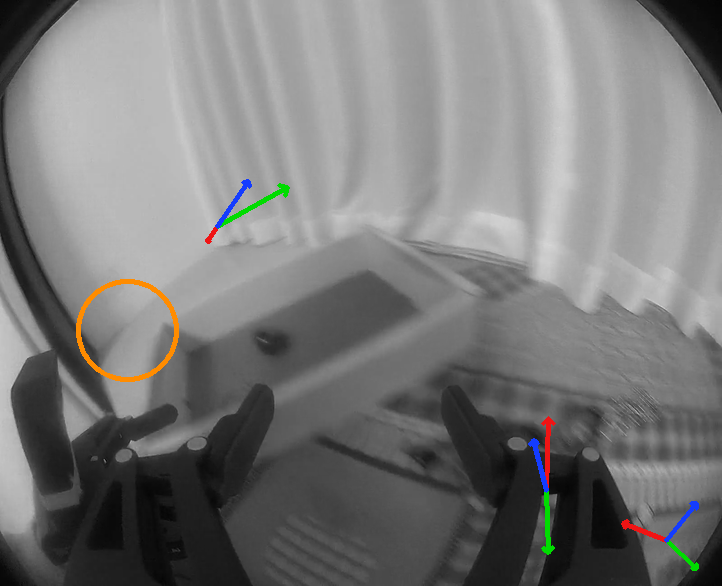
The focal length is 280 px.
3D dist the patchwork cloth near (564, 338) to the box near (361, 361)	319 millimeters
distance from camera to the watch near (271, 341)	430 millimeters
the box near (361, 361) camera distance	276 millimeters
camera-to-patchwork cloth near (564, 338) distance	334 millimeters
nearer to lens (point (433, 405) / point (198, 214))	point (433, 405)
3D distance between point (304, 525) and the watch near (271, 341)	284 millimeters
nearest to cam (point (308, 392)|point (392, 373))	point (308, 392)
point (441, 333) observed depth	317 millimeters
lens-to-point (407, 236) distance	620 millimeters
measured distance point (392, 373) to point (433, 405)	69 millimeters
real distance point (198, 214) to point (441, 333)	981 millimeters
